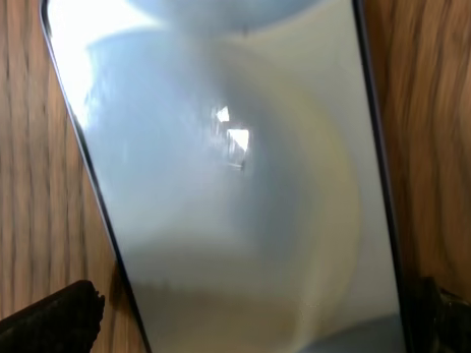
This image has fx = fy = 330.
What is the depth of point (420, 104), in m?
0.089
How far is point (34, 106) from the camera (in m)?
0.096
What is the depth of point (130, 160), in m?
0.093
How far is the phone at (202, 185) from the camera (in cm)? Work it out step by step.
Physical size ≈ 8.3 cm
Edges: (98, 200), (384, 159)
Size in the image = √((384 − 98)² + (200 − 159)²) = 289 px
Distance from the camera = focal length × physical size / size in the image = 330 × 8.3 / 289 = 9.5 cm
